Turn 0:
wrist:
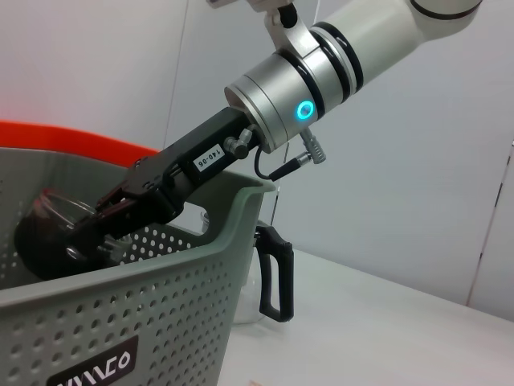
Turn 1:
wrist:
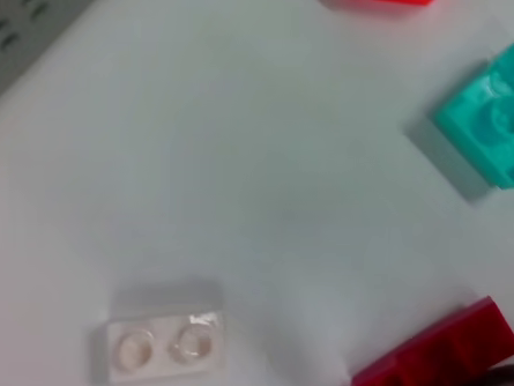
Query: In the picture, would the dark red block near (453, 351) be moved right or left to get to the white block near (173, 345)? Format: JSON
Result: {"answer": "left"}
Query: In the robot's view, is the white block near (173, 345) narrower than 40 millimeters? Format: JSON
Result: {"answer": true}
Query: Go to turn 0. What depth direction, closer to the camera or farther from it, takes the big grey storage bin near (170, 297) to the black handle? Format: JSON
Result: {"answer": "farther"}
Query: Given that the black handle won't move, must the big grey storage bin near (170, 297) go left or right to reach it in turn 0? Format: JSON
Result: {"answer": "right"}
